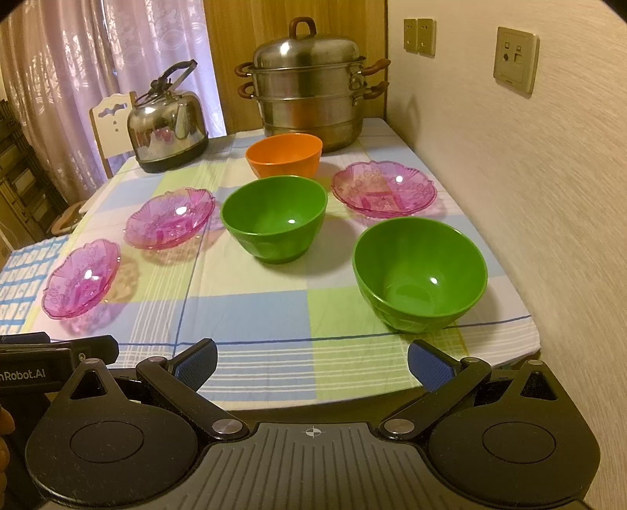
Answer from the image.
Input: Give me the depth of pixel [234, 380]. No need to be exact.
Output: 30 centimetres, roughly.
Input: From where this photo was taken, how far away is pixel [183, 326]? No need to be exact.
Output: 35 centimetres or so.
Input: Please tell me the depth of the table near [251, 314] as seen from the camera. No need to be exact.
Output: Depth: 36 centimetres.
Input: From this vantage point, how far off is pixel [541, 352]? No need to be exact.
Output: Looks like 28 centimetres.
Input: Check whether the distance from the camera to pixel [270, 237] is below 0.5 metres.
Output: yes
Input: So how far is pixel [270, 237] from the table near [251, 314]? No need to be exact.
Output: About 10 centimetres.
